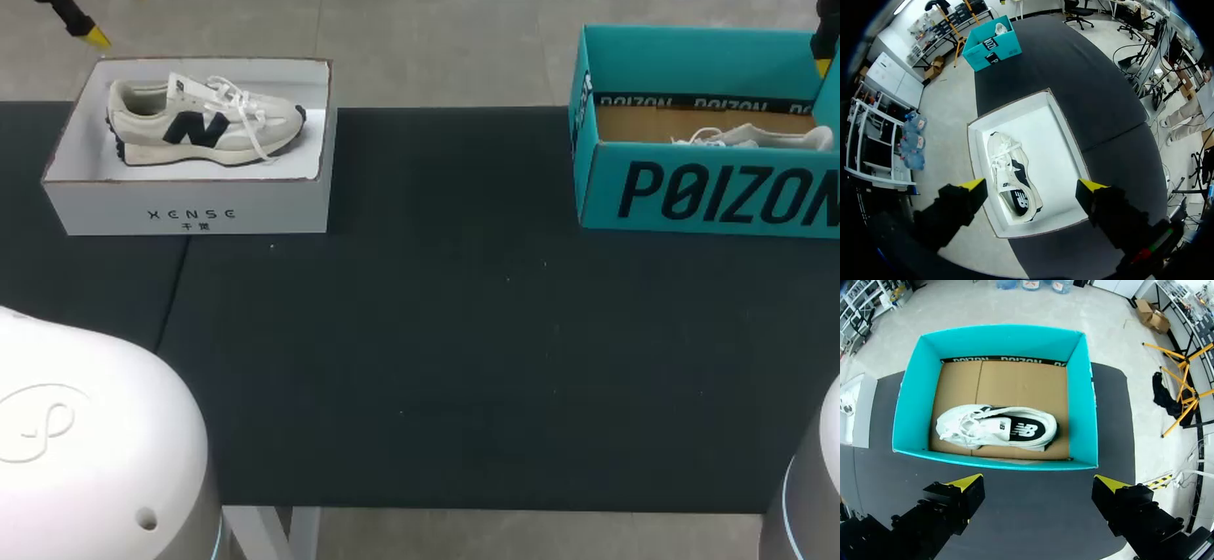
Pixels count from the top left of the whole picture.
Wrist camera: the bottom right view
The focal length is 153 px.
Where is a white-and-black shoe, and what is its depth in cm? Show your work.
Location: (997, 428)
Edge pixels: (996, 445), (996, 408)
Apparent size = 445 - 408 = 37 px
Real size ≈ 7.6 cm
Distance from the camera = focal length × real size / apparent size = 153 × 7.6 / 37 = 31.4 cm
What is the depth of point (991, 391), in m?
0.394
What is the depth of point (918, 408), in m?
0.291
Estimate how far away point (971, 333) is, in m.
0.282
